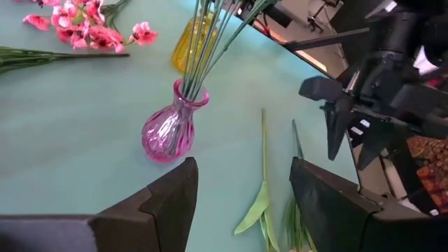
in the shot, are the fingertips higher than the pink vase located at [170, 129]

no

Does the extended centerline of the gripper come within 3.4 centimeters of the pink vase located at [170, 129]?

no

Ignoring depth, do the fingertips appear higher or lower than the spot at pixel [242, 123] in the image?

lower

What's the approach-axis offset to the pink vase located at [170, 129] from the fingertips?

around 126 millimeters

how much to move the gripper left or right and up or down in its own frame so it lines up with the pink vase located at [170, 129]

left 69 millimeters / down 28 millimeters

